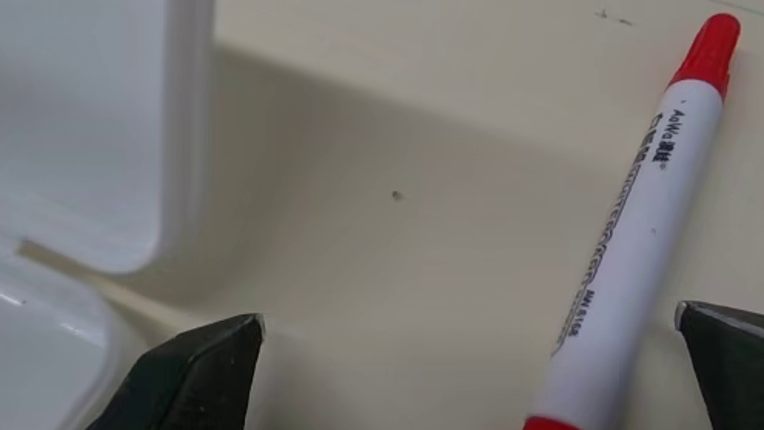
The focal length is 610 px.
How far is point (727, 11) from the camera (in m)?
0.176
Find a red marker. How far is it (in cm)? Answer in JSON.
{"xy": [570, 426], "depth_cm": 10.1}
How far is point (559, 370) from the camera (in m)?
0.107
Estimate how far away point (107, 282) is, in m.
0.122
